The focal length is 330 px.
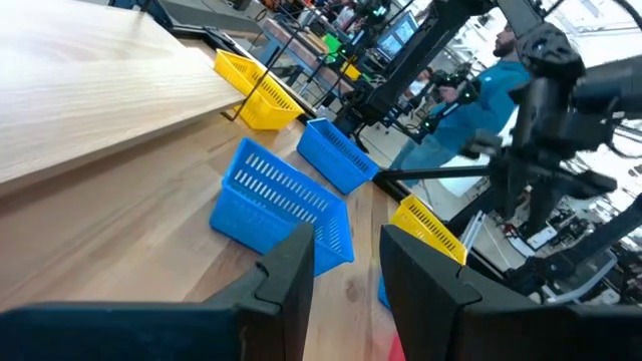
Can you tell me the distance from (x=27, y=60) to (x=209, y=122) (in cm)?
22.0

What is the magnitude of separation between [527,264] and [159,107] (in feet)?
2.89

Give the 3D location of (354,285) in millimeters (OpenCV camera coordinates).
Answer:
(39, 126, 402)

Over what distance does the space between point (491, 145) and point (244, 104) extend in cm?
36.6

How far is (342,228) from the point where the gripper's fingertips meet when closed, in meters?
0.27

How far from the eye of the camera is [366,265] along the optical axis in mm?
460

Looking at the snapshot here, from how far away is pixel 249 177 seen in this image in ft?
1.28

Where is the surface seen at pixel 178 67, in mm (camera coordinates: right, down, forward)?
(-190, -152, 422)

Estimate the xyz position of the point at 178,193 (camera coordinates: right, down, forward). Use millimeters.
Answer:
(-143, 9, 318)

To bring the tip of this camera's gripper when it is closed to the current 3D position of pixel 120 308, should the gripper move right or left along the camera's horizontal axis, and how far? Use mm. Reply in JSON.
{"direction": "left", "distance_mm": 32}

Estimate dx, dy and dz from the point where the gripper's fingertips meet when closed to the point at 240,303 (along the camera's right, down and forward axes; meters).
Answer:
(-0.025, 0.002, -0.053)

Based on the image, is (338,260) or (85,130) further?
(338,260)

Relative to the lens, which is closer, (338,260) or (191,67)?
(338,260)

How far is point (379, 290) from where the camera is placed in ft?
1.40

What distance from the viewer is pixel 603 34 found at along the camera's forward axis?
358.6cm

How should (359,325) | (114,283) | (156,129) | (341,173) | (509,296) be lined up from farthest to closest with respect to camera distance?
1. (341,173)
2. (359,325)
3. (156,129)
4. (114,283)
5. (509,296)

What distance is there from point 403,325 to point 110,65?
1.215ft

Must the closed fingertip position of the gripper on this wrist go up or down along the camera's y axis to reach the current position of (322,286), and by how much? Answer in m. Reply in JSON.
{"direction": "down", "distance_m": 0.095}

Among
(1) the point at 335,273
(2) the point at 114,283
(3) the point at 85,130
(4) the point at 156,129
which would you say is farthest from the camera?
(1) the point at 335,273

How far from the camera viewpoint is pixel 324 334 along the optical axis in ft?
1.02

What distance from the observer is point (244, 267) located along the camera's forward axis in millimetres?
305

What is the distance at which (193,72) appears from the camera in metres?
0.44

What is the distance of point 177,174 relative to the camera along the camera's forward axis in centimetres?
33.7

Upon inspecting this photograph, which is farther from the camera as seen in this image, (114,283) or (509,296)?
(114,283)

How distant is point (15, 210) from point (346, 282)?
313 millimetres

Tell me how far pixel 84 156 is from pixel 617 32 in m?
5.00

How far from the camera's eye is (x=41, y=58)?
26.5cm
